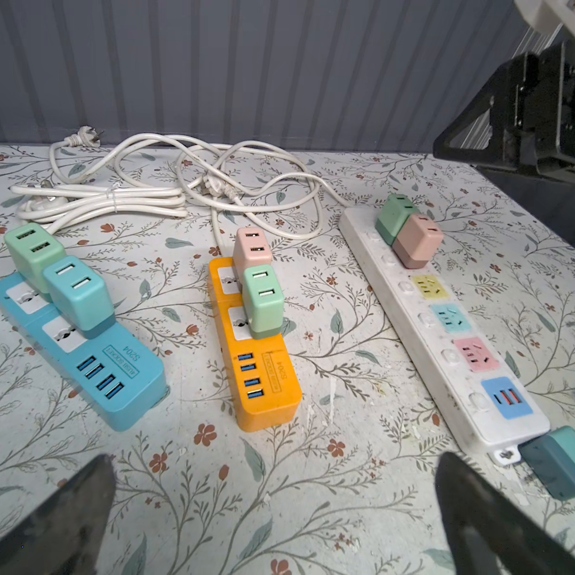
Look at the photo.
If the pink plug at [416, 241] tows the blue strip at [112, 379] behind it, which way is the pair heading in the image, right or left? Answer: right
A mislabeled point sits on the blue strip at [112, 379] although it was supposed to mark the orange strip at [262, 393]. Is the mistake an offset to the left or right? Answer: left
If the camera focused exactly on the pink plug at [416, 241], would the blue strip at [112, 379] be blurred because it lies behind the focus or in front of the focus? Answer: in front of the focus
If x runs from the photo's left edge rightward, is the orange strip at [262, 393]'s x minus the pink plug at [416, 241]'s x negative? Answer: yes
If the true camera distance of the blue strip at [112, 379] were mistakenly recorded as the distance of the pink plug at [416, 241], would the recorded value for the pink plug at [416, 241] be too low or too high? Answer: too low
